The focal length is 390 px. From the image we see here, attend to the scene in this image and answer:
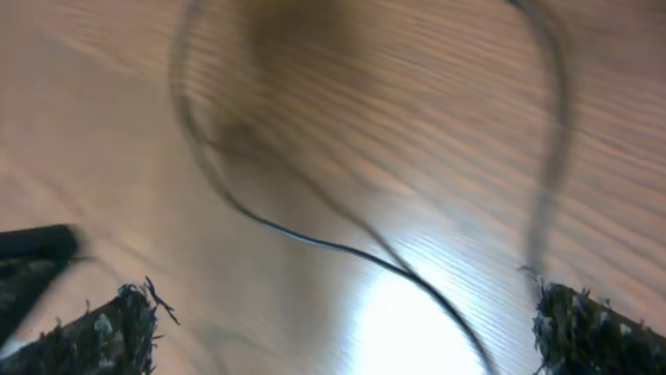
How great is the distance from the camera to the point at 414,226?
295mm

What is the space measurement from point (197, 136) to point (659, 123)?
373 mm

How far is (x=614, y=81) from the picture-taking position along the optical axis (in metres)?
0.231

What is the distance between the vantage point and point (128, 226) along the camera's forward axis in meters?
0.454

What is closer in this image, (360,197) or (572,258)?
(572,258)

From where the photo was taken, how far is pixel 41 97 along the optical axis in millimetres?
528

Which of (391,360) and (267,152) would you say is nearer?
(391,360)

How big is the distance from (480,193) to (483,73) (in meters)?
0.084

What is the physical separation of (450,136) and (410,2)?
10.5 centimetres

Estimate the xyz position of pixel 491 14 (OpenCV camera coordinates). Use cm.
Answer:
(10.8, -11.8, 26.1)

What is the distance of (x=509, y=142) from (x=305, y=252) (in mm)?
187

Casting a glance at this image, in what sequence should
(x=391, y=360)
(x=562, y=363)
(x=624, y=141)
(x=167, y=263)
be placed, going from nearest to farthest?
(x=562, y=363)
(x=624, y=141)
(x=391, y=360)
(x=167, y=263)

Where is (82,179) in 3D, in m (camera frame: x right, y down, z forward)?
(-0.319, -0.011, 0.491)

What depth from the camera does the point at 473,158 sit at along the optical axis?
0.892 feet

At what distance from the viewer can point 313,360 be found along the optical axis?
1.129 ft

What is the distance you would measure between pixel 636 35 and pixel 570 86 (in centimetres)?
4.3

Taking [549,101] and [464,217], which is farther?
[464,217]

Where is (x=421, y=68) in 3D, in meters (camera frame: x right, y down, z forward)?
(0.066, -0.089, 0.285)

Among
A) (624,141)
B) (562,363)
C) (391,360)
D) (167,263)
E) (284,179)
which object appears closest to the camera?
(562,363)

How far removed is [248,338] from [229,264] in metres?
0.074

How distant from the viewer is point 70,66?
0.492 meters

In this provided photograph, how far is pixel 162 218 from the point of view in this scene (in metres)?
0.425

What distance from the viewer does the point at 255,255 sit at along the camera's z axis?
0.368 m
